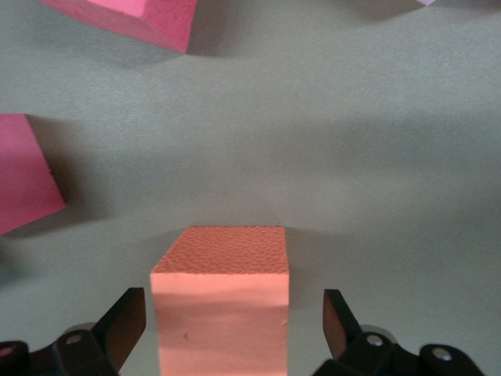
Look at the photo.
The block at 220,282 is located 4.2 centimetres from the end effector's fingertips.
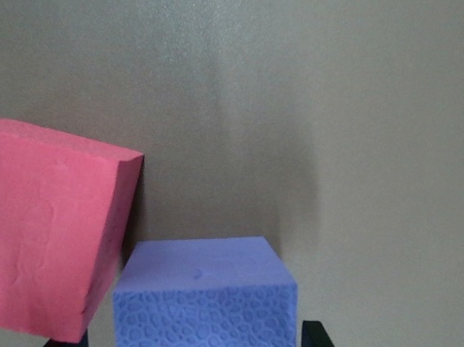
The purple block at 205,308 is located 4.9 centimetres from the end effector's fingertips.
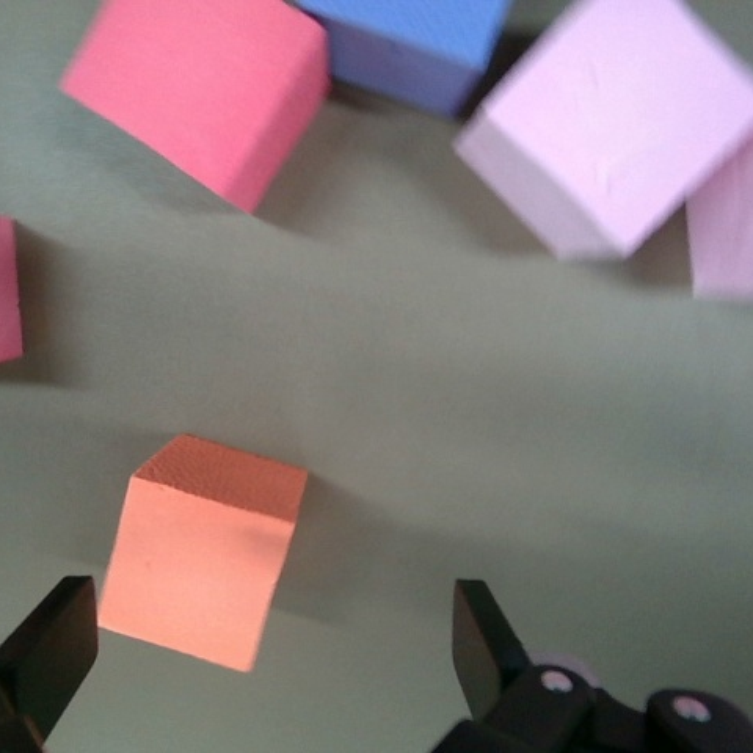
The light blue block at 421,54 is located 17.2 centimetres from the end effector's fingertips.
